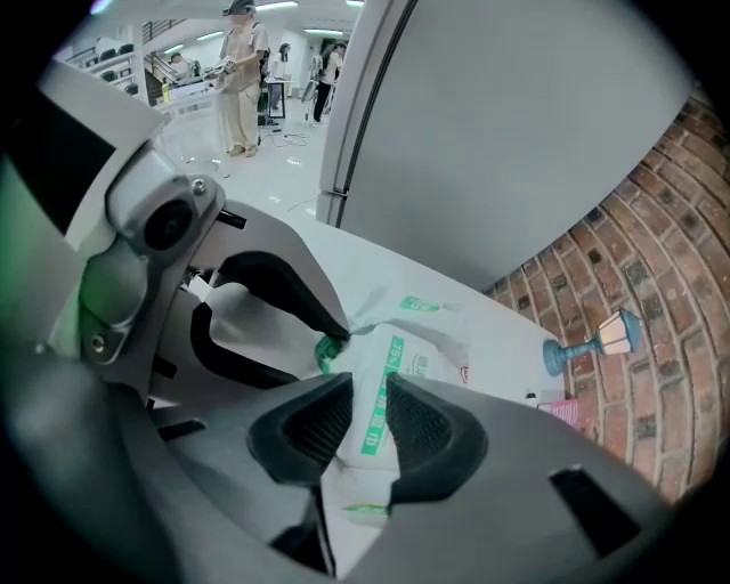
Query: Report the depth difference of the spot at pixel column 354, row 188 with respect to the spot at pixel column 415, row 400. Use cm. Reply in plain English.
Result: Just about 25.3 centimetres.
Query: Not the pixel distance, the real one: how far is the spot at pixel column 331, row 362 from the spot at pixel column 415, row 400? Use cm. Reply in plain English.
Result: Just about 7.0 centimetres.
Query: Need depth of the spot at pixel column 282, row 205 from the camera. Use cm. Reply in plain English.
Result: 121.5 centimetres.
